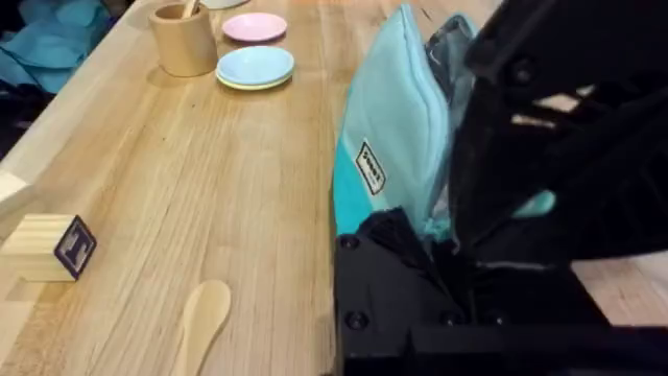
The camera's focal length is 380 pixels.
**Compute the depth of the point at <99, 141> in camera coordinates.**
0.323m

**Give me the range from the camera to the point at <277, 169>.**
0.300m

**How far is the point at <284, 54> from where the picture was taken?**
0.405m

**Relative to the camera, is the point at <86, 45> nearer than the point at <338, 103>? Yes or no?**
no

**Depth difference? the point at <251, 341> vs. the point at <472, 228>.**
0.051m

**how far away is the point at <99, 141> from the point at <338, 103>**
0.213m

